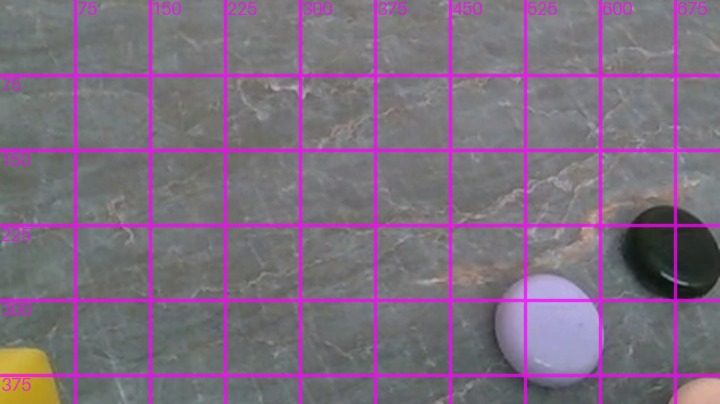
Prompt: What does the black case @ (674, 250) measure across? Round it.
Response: 5 cm

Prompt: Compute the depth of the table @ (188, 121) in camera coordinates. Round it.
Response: 37 cm

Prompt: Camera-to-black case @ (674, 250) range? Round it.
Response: 38 cm

